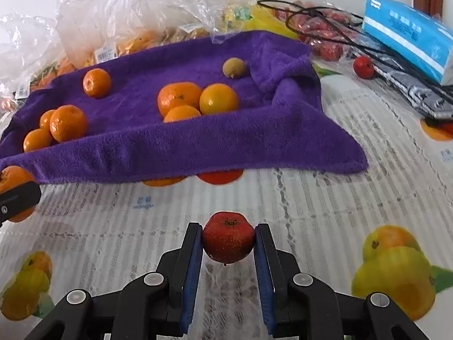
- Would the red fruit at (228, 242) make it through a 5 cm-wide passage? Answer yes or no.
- Yes
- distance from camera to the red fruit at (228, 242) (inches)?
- About 4.0 in
